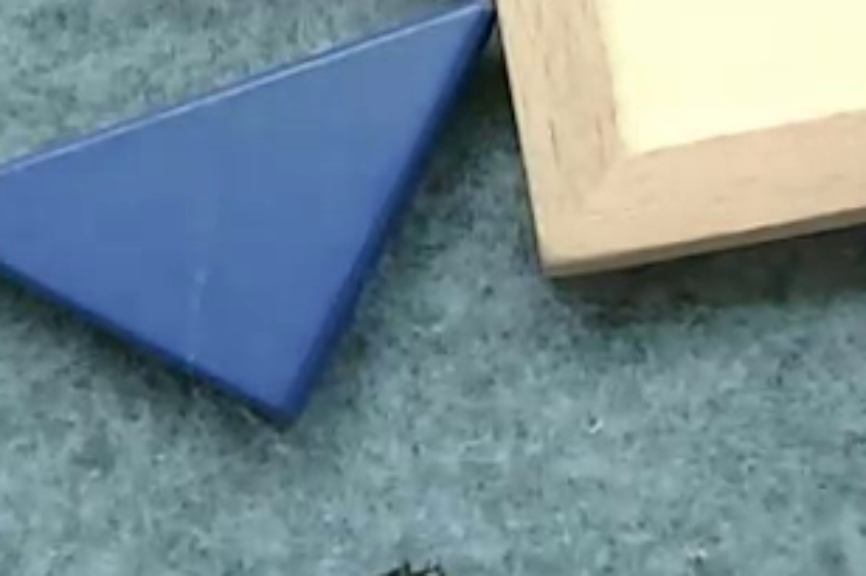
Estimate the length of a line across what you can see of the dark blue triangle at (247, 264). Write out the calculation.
Real span ≈ 3.3 cm
Edge pixels: (191, 102), (298, 410)
Span in the image = √((298 − 191)² + (410 − 102)²) = 326 px
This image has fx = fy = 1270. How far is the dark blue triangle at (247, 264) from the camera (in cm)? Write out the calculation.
Distance from the camera = focal length × real span / span in the image = 1270 × 3.3 / 326 = 12.9 cm
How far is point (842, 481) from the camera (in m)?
0.131
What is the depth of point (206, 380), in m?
0.128
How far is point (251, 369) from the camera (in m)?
0.127
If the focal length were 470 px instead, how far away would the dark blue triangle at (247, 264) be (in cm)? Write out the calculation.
Distance from the camera = focal length × real span / span in the image = 470 × 3.3 / 326 = 4.8 cm
